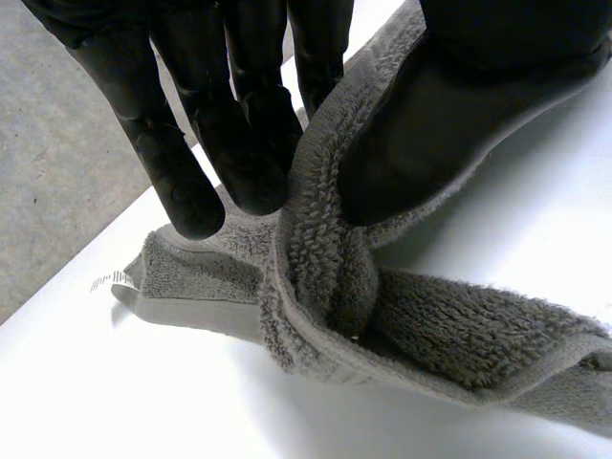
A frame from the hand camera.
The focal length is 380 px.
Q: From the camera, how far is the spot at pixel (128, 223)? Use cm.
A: 59.5cm
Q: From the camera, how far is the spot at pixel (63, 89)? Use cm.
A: 57.5cm
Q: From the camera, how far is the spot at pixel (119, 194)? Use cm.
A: 64.3cm
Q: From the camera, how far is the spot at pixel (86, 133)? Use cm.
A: 60.1cm
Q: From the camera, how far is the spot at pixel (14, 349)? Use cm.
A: 44.3cm
